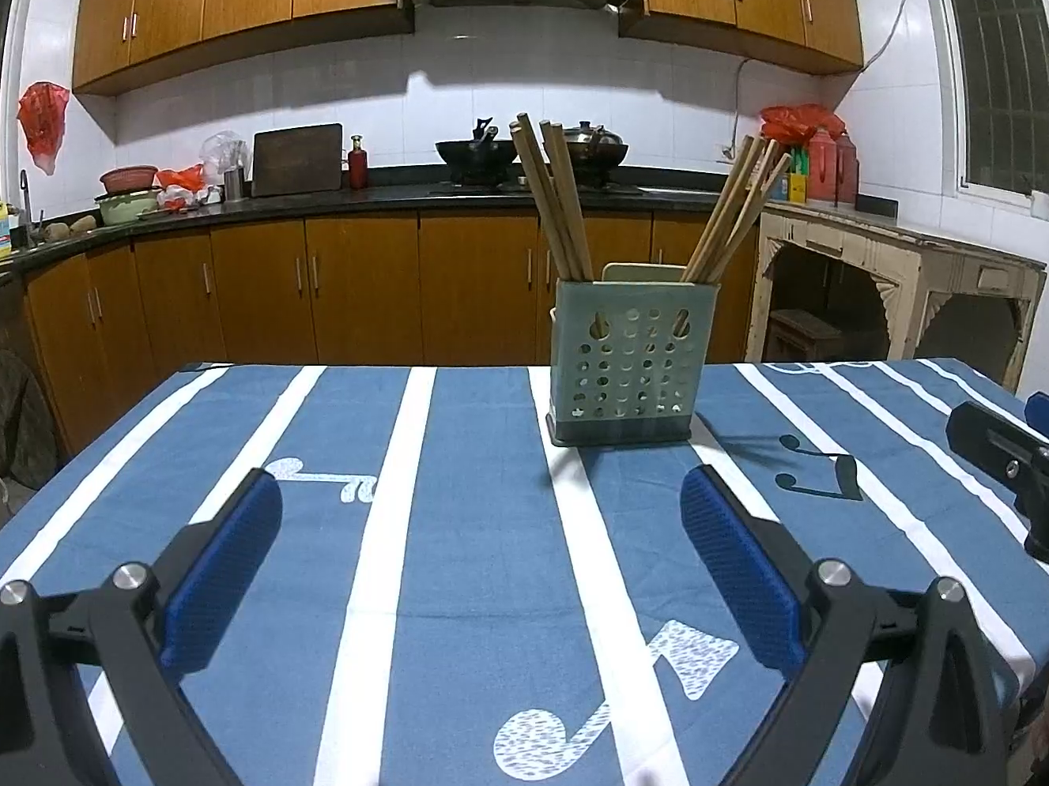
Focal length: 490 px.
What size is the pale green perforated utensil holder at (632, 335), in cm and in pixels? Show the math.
True size ≈ 15.9 cm
Edges: (627, 443), (637, 264)
Size in pixels = sqrt((637 - 627)^2 + (443 - 264)^2) = 179 px
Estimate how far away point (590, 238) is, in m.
1.54
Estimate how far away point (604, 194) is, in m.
1.53
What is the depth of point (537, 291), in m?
1.59
